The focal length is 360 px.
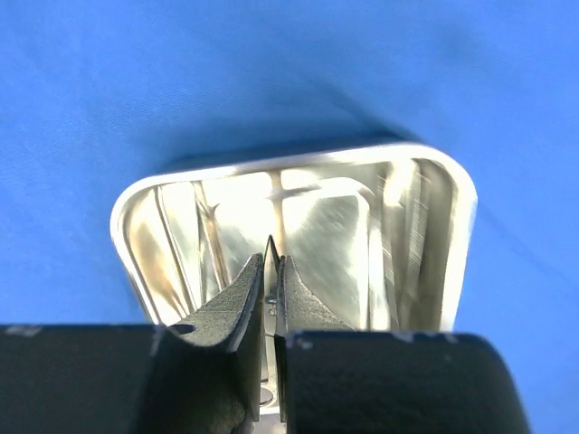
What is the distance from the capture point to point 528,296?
249mm

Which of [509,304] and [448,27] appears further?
[509,304]

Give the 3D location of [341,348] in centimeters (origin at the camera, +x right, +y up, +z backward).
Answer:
(0.5, -1.1, -3.2)

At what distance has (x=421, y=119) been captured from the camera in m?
0.186

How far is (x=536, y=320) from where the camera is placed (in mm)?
261

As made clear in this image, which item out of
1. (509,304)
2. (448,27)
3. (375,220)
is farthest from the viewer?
(509,304)

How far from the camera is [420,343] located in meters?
0.032

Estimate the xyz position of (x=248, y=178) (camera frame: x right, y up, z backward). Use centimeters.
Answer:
(-2.1, 2.3, -19.5)

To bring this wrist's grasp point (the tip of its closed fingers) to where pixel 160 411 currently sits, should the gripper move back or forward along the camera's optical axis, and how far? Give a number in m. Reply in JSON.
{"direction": "back", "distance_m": 0.116}

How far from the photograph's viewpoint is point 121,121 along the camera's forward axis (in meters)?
0.180

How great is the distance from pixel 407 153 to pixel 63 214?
194 millimetres

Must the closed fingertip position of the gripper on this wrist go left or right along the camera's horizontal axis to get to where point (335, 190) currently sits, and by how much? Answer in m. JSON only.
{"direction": "right", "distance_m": 0.032}

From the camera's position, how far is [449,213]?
0.187 metres

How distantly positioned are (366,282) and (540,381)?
0.641 feet

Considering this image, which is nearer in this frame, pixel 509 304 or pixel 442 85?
pixel 442 85

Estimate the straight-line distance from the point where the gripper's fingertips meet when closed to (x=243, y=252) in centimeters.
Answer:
7.3

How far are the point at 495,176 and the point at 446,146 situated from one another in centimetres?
3.8

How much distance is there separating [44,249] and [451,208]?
23.7 centimetres

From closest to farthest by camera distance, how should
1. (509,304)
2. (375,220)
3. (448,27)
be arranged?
(448,27) < (375,220) < (509,304)

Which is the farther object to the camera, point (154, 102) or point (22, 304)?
point (22, 304)

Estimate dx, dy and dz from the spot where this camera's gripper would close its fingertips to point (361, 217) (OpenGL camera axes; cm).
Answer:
(4.9, 1.9, -6.2)

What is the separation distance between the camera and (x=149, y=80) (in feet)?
0.563

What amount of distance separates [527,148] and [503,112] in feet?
0.093

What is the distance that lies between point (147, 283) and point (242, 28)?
0.144 meters

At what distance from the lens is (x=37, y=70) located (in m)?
0.167

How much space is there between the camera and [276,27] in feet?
0.534

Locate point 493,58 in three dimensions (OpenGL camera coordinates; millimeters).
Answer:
(101, 80, -173)
